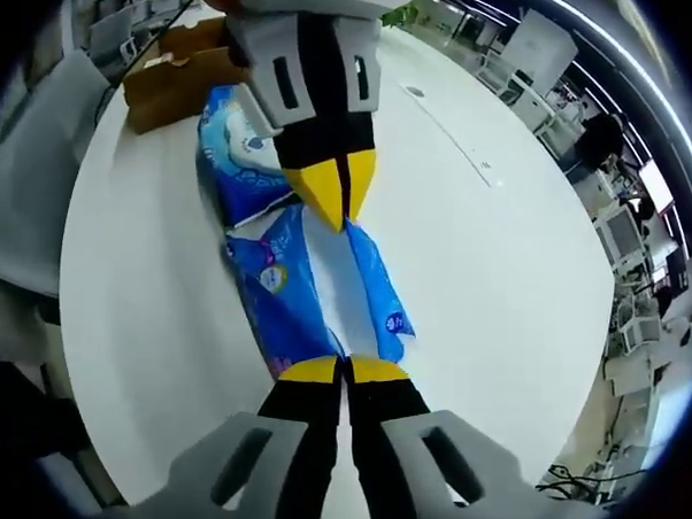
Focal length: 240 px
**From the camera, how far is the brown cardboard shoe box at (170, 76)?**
15.8 cm

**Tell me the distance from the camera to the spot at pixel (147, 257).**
15.3 cm

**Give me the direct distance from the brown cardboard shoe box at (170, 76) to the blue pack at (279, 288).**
27.6 cm

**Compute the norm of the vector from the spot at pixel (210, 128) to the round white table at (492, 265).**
33.8 cm

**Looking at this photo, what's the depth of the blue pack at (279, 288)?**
13.3 cm

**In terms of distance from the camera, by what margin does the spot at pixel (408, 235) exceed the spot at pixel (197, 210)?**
4.6 cm

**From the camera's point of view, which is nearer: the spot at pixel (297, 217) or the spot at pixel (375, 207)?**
the spot at pixel (297, 217)

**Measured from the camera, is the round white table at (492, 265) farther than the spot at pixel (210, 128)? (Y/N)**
Y

